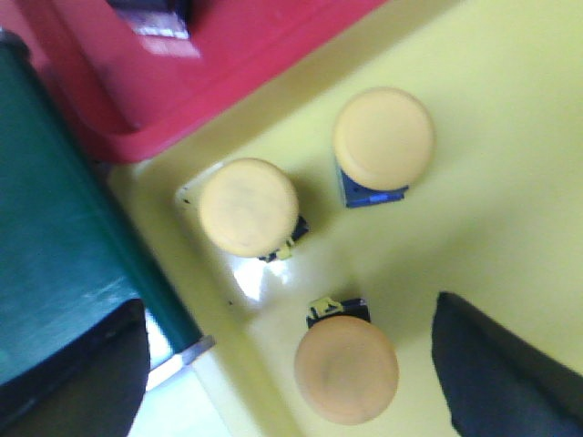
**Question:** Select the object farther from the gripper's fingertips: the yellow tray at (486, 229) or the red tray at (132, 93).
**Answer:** the red tray

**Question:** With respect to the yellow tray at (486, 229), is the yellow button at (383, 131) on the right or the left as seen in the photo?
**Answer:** left

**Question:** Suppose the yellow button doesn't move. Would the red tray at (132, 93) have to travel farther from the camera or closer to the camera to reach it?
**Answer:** closer

